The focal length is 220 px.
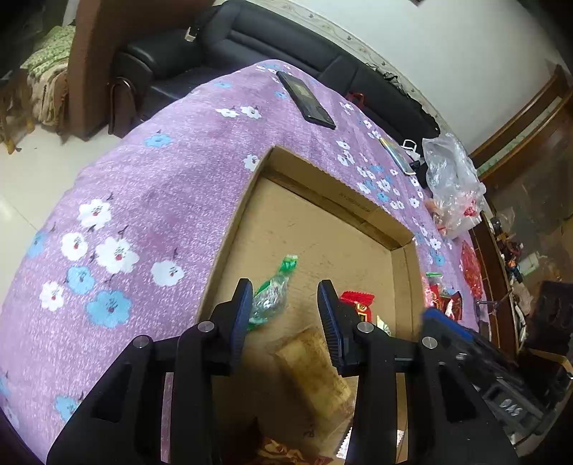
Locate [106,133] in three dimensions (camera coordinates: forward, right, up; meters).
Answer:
(0.867, -1.029, 0.583)

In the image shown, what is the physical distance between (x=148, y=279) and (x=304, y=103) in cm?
35.1

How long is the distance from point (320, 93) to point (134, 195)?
0.462 meters

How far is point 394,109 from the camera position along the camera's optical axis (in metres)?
1.162

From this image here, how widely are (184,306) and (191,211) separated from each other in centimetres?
6.6

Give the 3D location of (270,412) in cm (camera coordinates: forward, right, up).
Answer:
(10.8, -0.8, -11.6)

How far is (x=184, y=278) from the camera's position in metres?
0.125

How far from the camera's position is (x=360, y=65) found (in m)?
1.019

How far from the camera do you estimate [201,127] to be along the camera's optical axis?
0.184 metres

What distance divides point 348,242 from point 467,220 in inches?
16.33

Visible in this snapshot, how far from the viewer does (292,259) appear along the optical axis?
0.166 m

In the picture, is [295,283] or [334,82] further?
[334,82]

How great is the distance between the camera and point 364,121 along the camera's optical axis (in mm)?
489

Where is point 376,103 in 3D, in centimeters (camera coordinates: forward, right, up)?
(113.6, 58.8, 82.5)

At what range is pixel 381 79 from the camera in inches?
42.18

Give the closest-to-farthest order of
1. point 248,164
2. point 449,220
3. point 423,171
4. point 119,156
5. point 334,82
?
point 119,156
point 248,164
point 449,220
point 423,171
point 334,82

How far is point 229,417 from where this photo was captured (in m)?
0.097

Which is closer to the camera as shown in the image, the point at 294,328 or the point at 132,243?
the point at 132,243

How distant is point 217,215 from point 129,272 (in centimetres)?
7.7

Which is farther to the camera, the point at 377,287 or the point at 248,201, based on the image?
the point at 377,287

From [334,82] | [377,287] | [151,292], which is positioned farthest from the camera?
[334,82]

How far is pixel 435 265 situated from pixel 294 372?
34.0 cm

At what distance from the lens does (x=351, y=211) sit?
8.91 inches
